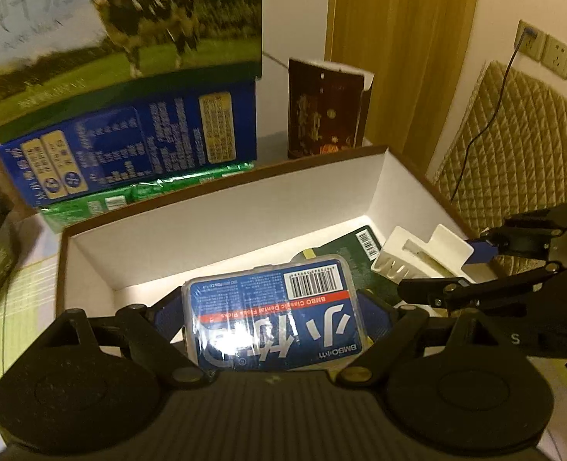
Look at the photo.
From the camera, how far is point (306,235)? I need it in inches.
14.1 in

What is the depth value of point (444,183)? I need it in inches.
30.7 in

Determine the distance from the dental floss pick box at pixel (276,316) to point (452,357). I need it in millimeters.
76 mm

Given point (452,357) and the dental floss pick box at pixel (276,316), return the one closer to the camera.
point (452,357)

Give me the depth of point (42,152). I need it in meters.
0.203 m

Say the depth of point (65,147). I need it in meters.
0.211 m

